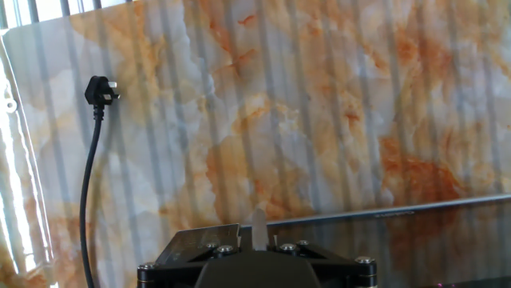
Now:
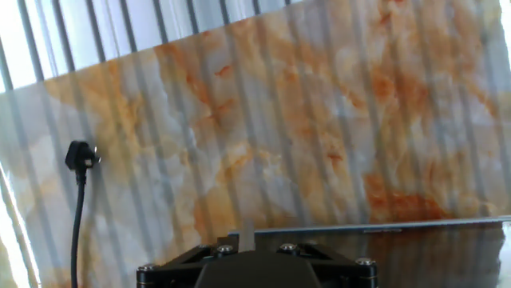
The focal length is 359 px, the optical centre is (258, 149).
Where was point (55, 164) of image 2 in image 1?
[74, 98]
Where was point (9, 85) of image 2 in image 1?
[35, 18]
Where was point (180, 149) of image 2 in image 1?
[198, 95]
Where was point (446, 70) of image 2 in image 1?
[471, 38]
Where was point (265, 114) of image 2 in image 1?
[286, 66]
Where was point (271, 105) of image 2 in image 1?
[292, 58]
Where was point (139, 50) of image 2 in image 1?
out of view
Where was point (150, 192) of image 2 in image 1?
[165, 135]
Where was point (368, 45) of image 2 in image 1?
[395, 5]
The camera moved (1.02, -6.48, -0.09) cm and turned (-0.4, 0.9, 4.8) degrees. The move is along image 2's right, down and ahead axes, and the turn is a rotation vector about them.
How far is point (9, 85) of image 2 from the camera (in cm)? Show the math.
In image 1: (35, 18)
Lens distortion: small
Without the rotation = (35, 18) rotated by (0.4, -0.9, -4.8) degrees = (16, 33)
Disparity in y = 33 − 85 = -52 px
Pixels from centre = 33 − 149 = -116 px
Depth = (focal length × move down − pixels from centre × move ahead) ÷ disparity = (359 × (-6.48) − (-116) × (-0.09)) ÷ (-52) = (-2326.32 − 10.44) ÷ (-52) = -2336.76 ÷ (-52) = 44.9 cm
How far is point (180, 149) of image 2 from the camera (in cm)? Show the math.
In image 1: (198, 95)
Lens distortion: small
Without the rotation = (198, 95) rotated by (0.4, -0.9, -4.8) degrees = (188, 98)
Disparity in y = 98 − 149 = -51 px
Pixels from centre = 98 − 149 = -51 px
Depth = (focal length × move down − pixels from centre × move ahead) ÷ disparity = (359 × (-6.48) − (-51) × (-0.09)) ÷ (-51) = (-2326.32 − 4.59) ÷ (-51) = -2330.91 ÷ (-51) = 45.7 cm
